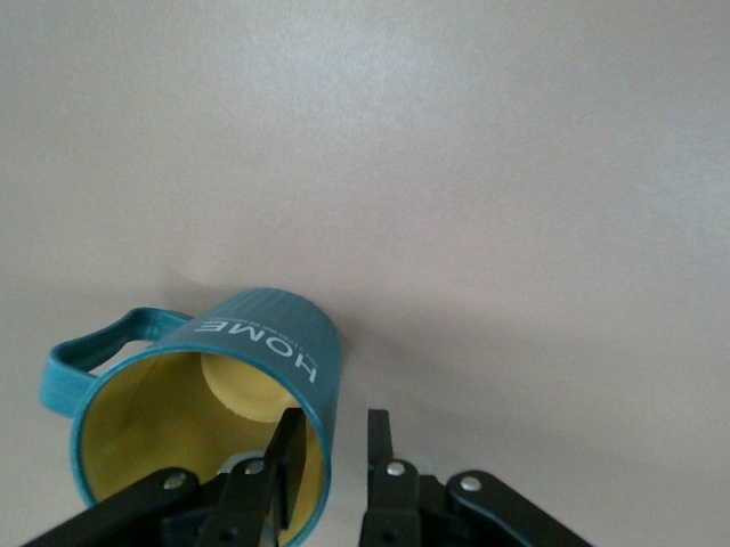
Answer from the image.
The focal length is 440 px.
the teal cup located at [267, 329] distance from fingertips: 4.8 cm.
